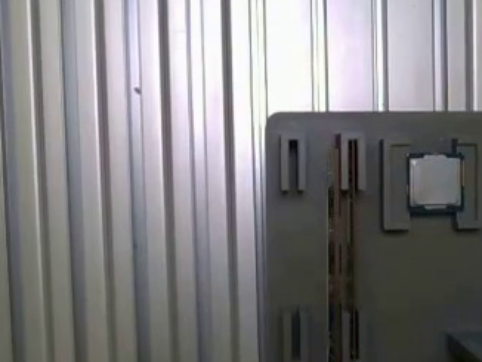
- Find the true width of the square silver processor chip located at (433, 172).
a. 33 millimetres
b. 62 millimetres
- a.
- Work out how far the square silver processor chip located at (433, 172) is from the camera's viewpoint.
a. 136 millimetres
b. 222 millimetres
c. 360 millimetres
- c.
